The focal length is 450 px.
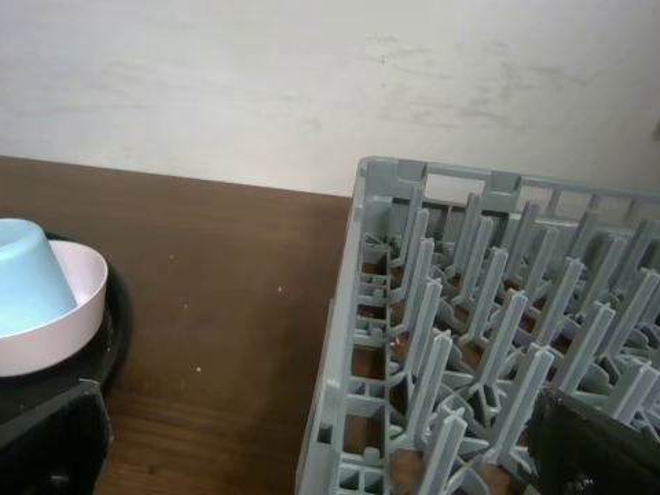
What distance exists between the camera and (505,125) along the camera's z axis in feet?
1.820

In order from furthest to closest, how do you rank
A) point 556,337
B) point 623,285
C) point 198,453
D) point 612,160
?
point 612,160
point 623,285
point 556,337
point 198,453

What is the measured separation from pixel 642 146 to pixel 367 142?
333 mm

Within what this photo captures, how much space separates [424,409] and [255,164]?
0.439 metres

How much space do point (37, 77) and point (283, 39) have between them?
342mm

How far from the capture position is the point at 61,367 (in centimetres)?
30.7

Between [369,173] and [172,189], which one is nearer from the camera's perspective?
[369,173]

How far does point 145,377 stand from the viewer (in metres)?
0.314

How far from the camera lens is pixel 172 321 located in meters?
0.368

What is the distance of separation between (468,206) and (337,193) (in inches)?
8.21

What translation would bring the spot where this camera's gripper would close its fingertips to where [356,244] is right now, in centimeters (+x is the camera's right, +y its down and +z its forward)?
(2.0, -3.7, 19.9)

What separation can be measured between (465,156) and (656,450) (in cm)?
54.7

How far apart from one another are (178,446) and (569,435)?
248mm

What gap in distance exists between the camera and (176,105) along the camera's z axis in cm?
58.2

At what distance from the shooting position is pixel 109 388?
29.3cm

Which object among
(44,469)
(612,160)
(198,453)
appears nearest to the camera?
(44,469)

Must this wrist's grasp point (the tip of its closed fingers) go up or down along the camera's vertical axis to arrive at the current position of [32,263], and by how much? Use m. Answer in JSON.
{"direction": "up", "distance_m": 0.024}

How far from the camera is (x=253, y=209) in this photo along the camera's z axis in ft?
1.853

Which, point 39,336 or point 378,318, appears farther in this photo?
point 378,318

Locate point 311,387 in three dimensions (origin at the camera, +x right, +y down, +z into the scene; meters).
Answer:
(-0.014, 0.101, 0.322)

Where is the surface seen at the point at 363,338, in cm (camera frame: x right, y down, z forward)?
(2.6, 7.1, 34.8)

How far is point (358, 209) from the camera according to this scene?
13.48 inches

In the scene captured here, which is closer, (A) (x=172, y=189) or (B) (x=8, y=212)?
(B) (x=8, y=212)

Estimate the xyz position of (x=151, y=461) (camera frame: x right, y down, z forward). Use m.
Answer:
(-0.106, 0.127, 0.260)

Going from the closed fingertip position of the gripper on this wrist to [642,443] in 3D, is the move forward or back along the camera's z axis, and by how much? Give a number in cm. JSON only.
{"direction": "back", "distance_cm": 2.6}

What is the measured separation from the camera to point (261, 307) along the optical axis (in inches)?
15.59

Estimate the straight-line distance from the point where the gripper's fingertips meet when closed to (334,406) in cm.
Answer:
8.7
